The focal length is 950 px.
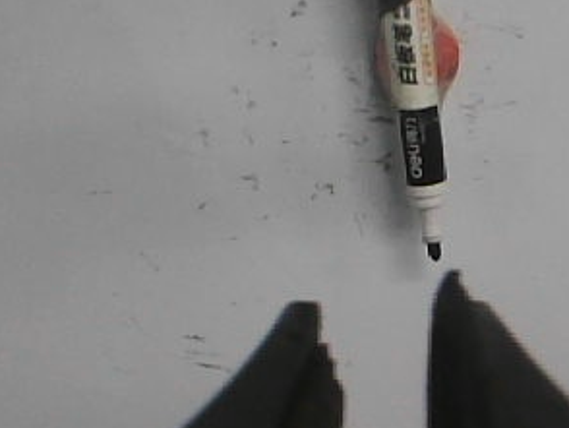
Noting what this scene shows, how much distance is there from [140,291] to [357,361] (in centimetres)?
8.8

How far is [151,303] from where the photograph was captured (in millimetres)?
375

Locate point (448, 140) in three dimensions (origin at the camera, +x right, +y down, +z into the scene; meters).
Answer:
(0.060, -0.027, 0.343)

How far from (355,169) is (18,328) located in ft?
0.471

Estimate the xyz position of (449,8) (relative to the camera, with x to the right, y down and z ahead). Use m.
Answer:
(0.058, -0.073, 0.328)

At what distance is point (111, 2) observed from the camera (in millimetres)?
340

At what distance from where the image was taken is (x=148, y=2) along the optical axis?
0.338m

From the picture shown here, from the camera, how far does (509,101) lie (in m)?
0.337

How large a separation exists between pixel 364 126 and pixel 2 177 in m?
0.134

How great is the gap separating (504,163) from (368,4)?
7.7 centimetres

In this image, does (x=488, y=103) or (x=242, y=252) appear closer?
(x=488, y=103)

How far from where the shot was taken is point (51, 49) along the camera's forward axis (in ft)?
1.138

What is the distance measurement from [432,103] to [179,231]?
11.0cm

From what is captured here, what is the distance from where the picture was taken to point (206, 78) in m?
0.345

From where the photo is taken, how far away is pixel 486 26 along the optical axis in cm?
32.9

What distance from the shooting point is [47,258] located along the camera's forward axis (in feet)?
1.222

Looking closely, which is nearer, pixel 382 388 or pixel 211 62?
pixel 211 62

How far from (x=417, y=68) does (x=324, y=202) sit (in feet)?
0.228

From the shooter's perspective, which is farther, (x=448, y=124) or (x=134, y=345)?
(x=134, y=345)

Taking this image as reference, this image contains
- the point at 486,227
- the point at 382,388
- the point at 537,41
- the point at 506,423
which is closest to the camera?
the point at 506,423

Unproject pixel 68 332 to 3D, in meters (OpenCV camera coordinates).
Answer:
(-0.082, 0.045, 0.382)

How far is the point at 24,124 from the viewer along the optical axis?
35.7cm

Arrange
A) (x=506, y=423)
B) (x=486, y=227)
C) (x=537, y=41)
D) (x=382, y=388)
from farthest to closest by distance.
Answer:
(x=382, y=388), (x=486, y=227), (x=537, y=41), (x=506, y=423)
